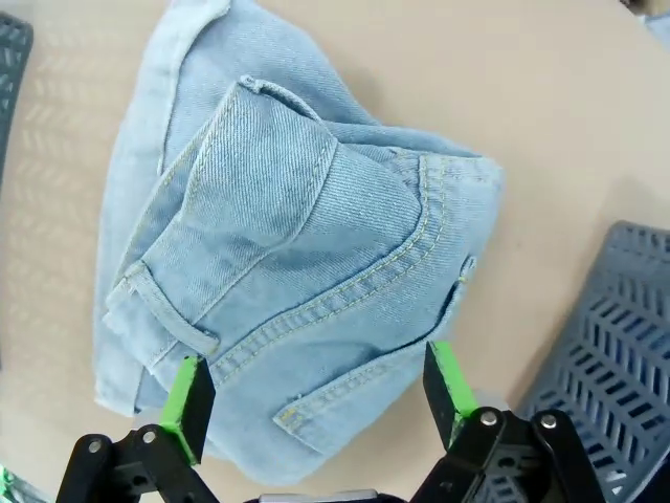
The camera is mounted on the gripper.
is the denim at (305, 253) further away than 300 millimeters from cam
No
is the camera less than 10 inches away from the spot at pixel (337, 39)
Yes
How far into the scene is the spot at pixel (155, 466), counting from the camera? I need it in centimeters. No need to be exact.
The camera is 8 centimeters from the spot at pixel (155, 466).
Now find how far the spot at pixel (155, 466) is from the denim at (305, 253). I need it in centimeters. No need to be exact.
9 centimeters or so.
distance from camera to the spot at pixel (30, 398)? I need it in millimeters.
It's 227 millimeters away.
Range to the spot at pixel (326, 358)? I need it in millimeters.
Close to 177 millimeters.
